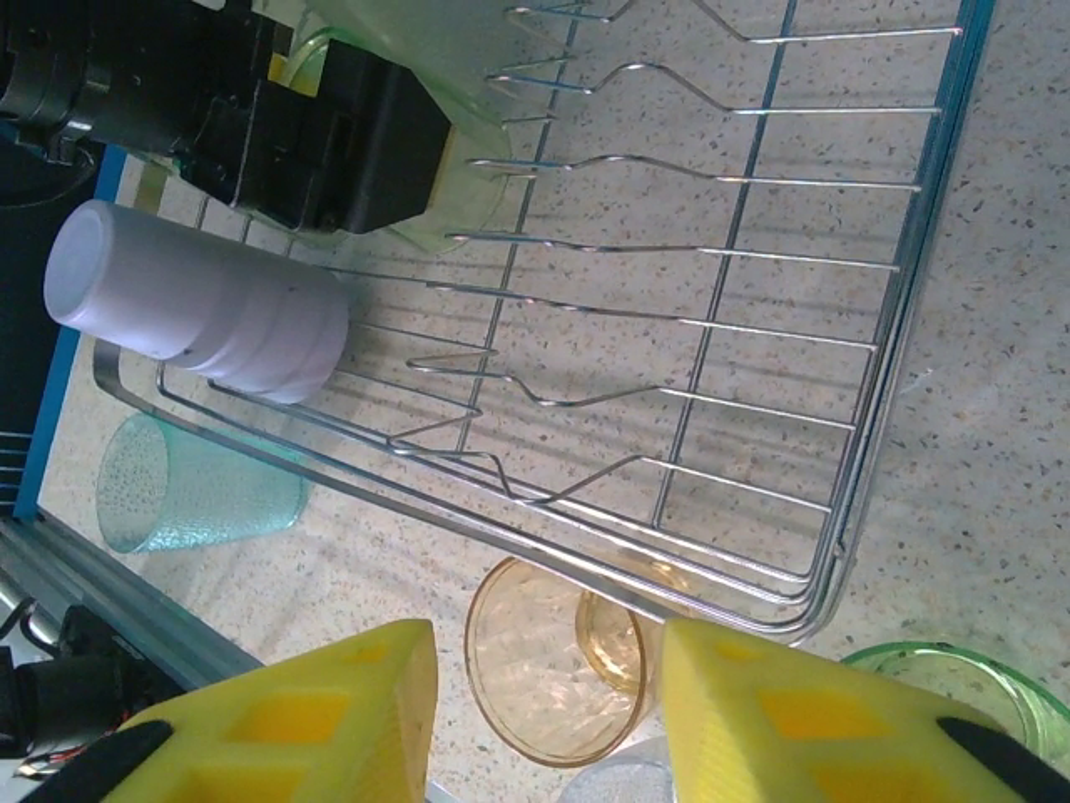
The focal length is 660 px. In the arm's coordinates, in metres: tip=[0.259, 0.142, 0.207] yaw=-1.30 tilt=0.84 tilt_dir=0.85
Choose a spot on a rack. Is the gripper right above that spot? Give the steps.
Rack: pixel (607, 392)
Where the gripper would land: (804, 586)
Gap right in the image: about -0.084 m
Gap up in the image: about 0.090 m
Image right, in the arm's axes = (cos(yaw), sin(yaw)) = (cos(-1.30), sin(-1.30)) = (0.267, -0.964)
Image up, in the arm's axes = (-sin(yaw), cos(yaw)) = (0.964, 0.267)
Move = gap right * image right + gap up * image up = -0.084 * (0.267, -0.964) + 0.090 * (0.964, 0.267) = (0.064, 0.105) m
New position = tip + move = (0.259, 0.142) + (0.064, 0.105) = (0.323, 0.247) m
Length of the move = sqrt(0.064^2 + 0.105^2) = 0.123 m
Lined up (within 0.02 m)? 0.123 >= 0.02, so no
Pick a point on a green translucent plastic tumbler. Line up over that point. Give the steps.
Green translucent plastic tumbler: pixel (173, 489)
Where the gripper would land: (804, 586)
Gap right in the image: about -0.289 m
Gap up in the image: about 0.047 m
Image right, in the arm's axes = (cos(yaw), sin(yaw)) = (cos(-1.30), sin(-1.30)) = (0.267, -0.964)
Image up, in the arm's axes = (-sin(yaw), cos(yaw)) = (0.964, 0.267)
Move = gap right * image right + gap up * image up = -0.289 * (0.267, -0.964) + 0.047 * (0.964, 0.267) = (-0.032, 0.291) m
New position = tip + move = (0.259, 0.142) + (-0.032, 0.291) = (0.227, 0.433) m
Length of the move = sqrt((-0.032)^2 + 0.291^2) = 0.293 m
Lined up before moving (within 0.02 m)? 0.293 >= 0.02, so no
